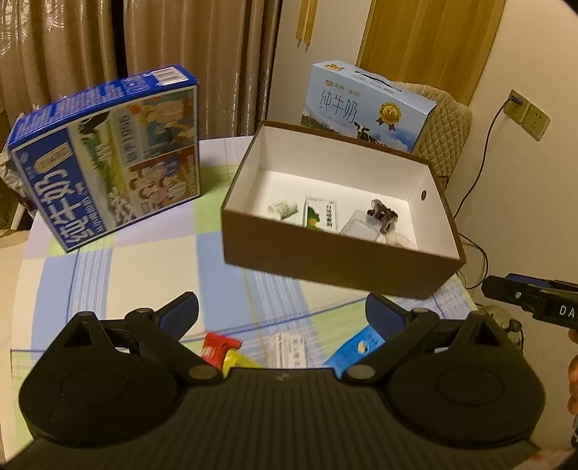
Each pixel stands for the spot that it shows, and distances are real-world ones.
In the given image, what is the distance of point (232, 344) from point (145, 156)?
0.954 ft

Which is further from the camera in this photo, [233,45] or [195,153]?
[233,45]

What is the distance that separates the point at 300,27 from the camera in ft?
2.615

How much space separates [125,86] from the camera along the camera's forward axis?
289mm

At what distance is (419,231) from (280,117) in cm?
99.4

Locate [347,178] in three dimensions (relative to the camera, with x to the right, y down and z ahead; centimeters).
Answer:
(13.4, -10.7, 54.3)

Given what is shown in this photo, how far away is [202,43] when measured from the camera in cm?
110.4

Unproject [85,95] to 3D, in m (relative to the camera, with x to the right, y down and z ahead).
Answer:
(-0.278, -0.189, 0.267)

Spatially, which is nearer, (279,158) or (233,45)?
(279,158)

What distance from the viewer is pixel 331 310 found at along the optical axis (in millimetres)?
378

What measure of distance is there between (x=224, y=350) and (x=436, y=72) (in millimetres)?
874

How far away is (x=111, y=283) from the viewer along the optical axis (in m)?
0.346

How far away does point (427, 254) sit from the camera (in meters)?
0.311

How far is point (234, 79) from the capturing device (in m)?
1.243

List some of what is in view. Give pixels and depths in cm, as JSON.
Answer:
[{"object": "red-and-yellow packet", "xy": [220, 349], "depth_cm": 30.1}, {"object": "small white packet", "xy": [287, 349], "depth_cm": 30.3}, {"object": "checked bench", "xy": [145, 264], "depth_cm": 37.8}, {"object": "dark blue milk carton", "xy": [108, 159], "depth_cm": 31.0}, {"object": "blue packet", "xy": [361, 349], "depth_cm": 33.5}]

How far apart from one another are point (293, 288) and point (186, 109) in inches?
11.99

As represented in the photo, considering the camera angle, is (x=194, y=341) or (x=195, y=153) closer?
(x=194, y=341)

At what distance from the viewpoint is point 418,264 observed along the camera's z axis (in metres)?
0.329
